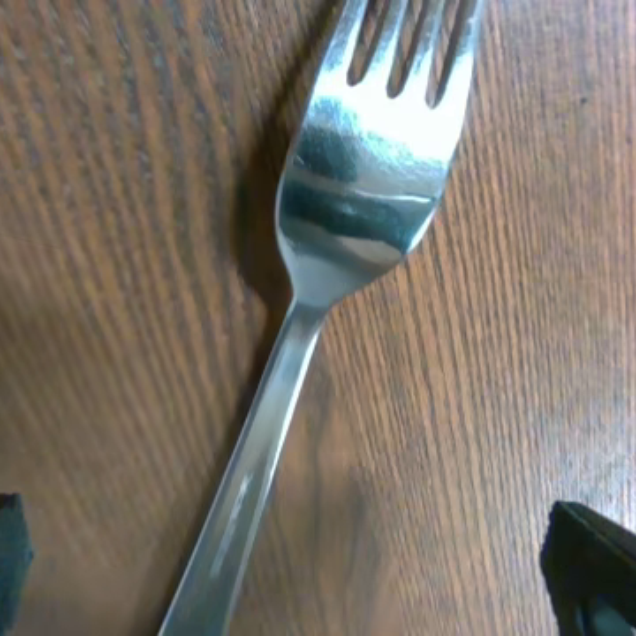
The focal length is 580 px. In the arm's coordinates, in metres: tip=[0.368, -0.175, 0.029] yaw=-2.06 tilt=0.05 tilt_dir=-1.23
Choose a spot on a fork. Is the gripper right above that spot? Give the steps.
Fork: pixel (375, 143)
Going straight down, the gripper lands at: (276, 422)
Error right in the picture ≈ 0.016 m
Error up in the picture ≈ 0.058 m
Picture right, in the arm's axes = (cos(yaw), sin(yaw)) = (cos(-2.06), sin(-2.06)) = (-0.470, -0.883)
Picture up, in the arm's axes = (-sin(yaw), cos(yaw)) = (0.883, -0.470)
Move = error right × picture right + error up × picture up = 0.016 × (-0.470, -0.883) + 0.058 × (0.883, -0.470) = (0.044, -0.041) m
Goal = tip + move = (0.368, -0.175) + (0.044, -0.041) = (0.412, -0.216) m
Length of the move = √(0.044² + (-0.041)²) = 0.060 m
Lined up (within 0.02 m)? 0.060 ≥ 0.02, so no
